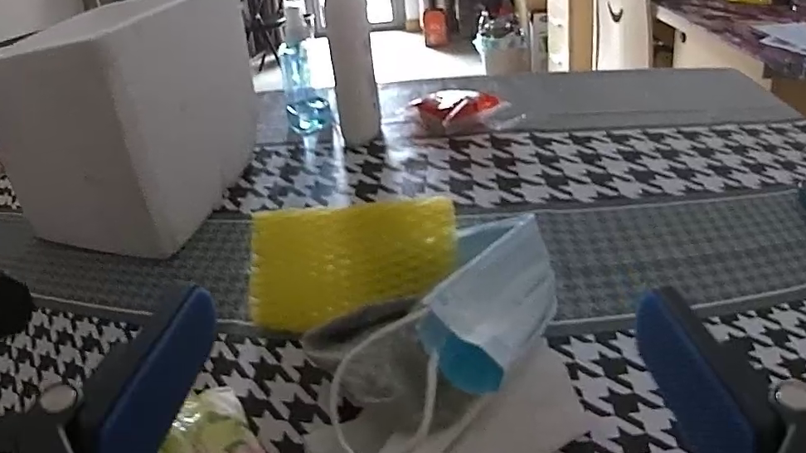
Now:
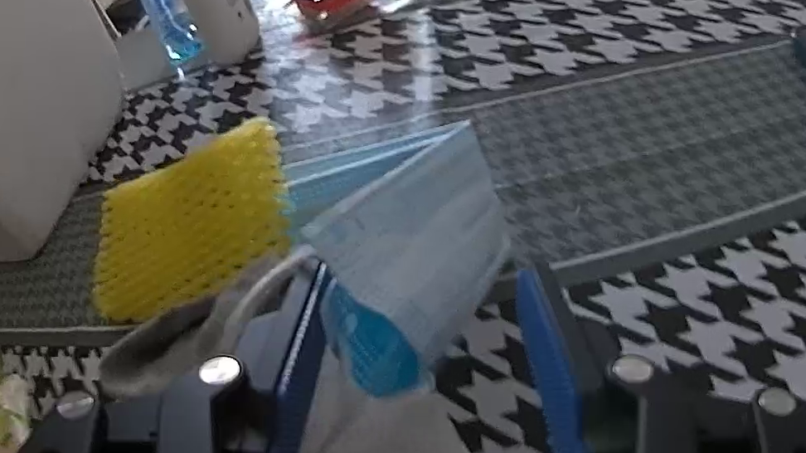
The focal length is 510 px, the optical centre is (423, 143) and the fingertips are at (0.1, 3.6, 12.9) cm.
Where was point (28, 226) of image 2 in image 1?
[172, 232]
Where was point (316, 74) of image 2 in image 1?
[439, 167]
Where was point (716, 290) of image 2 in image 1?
[733, 338]
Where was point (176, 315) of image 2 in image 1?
[368, 311]
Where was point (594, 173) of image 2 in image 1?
[654, 263]
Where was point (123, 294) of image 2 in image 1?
[282, 300]
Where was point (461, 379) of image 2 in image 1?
[570, 376]
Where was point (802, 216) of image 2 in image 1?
[792, 302]
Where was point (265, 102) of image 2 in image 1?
[397, 181]
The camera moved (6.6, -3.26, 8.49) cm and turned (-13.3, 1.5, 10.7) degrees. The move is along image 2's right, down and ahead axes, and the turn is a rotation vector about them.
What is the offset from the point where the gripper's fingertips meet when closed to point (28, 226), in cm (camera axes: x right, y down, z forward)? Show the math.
In image 1: (172, 232)
Lens distortion: too large to triangulate
Depth by eye ≈ 23.7 cm
Right of the camera ≈ -23.9 cm
Down from the camera ≈ 5.0 cm
Offset = (right, down, depth) - fingertips = (-23.9, 5.0, 23.7) - (0.1, 3.6, 12.9) = (-24.0, 1.4, 10.8) cm
Between the fingers? no
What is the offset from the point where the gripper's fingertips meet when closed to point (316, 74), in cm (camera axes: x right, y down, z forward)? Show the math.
In image 1: (439, 167)
Lens distortion: small
Corrected for the turn = (439, 167) rotated by (13.3, -1.5, -10.7) degrees = (419, 46)
Disparity in x = 419 - 316 = 103 px
Pixels from centre = 419 - 423 = -4 px
Depth = (focal length * move right - pixels from centre * move ahead) / disparity = (510 * 6.6 - (-4) * 8.49) / 103 = (3366 - (-33.96)) / 103 = 3399.96 / 103 = 33.0 cm
Right of the camera ≈ -7.1 cm
Down from the camera ≈ -4.6 cm
Offset = (right, down, depth) - fingertips = (-7.1, -4.6, 33.0) - (0.1, 3.6, 12.9) = (-7.2, -8.2, 20.1) cm
Between the fingers? no
